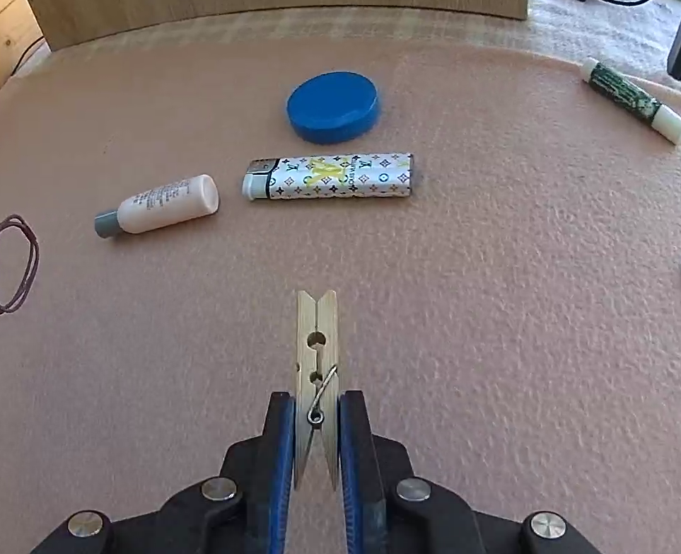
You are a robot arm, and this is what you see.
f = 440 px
In this image, the depth of the surface at column 382, row 279 is roughly 0.18 m.
Given the surface at column 315, row 162 and the surface at column 257, row 459, the farther one from the lens is the surface at column 315, row 162.
By my estimate, the surface at column 622, row 289 is 0.16 m from the camera.
Of the surface at column 137, row 449 and the surface at column 527, row 476, the more distant from the viewpoint is the surface at column 137, row 449.
The z-distance from the camera to the surface at column 484, row 270 is 0.17 m.
